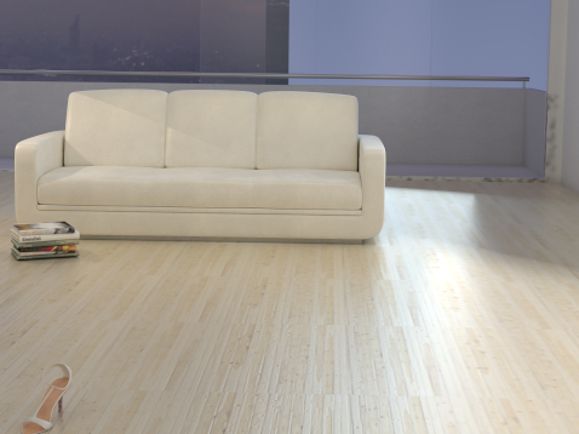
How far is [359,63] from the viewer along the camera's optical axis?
9.24 m

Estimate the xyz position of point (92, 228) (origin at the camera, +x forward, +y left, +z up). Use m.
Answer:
(6.31, 1.15, -0.07)

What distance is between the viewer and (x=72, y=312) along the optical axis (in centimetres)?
463

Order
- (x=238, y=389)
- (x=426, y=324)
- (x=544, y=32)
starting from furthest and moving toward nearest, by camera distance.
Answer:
1. (x=544, y=32)
2. (x=426, y=324)
3. (x=238, y=389)

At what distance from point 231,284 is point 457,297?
3.54 feet

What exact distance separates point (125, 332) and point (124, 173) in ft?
7.23

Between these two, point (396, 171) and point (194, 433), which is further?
point (396, 171)

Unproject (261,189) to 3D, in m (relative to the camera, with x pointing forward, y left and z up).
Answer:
(6.23, 0.16, 0.16)

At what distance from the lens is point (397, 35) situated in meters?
9.18

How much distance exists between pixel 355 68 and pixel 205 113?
2.75m

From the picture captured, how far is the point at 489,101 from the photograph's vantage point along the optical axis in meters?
9.24

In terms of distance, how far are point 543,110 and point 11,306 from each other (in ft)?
19.0

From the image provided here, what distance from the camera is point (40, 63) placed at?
14072mm

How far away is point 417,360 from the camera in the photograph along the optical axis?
3973 mm

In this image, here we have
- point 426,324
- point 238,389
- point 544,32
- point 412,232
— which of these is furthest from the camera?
point 544,32

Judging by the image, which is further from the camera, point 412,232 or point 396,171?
point 396,171

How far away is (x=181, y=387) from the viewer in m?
3.64

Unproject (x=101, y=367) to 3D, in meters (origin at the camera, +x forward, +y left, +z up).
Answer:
(3.85, 0.67, -0.53)

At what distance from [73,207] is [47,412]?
10.2 ft

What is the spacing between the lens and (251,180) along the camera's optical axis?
628cm

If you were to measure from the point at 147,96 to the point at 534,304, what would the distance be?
10.1 feet

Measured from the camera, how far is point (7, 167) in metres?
9.63

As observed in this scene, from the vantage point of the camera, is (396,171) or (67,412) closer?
(67,412)
